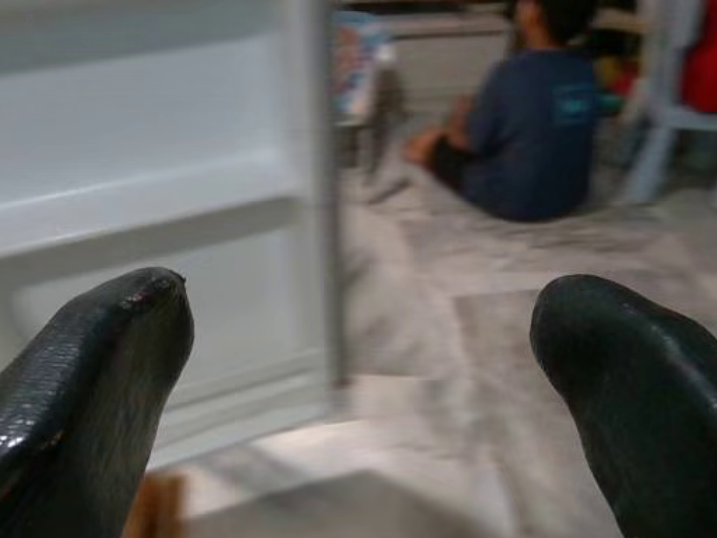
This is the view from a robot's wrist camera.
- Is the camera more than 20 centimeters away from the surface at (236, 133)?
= yes
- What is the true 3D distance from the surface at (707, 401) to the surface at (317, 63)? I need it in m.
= 0.479
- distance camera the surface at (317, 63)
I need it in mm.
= 498
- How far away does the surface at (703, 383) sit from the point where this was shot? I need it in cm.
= 6.9
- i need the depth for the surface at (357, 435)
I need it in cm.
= 103.9
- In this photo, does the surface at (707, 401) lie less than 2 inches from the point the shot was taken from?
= no
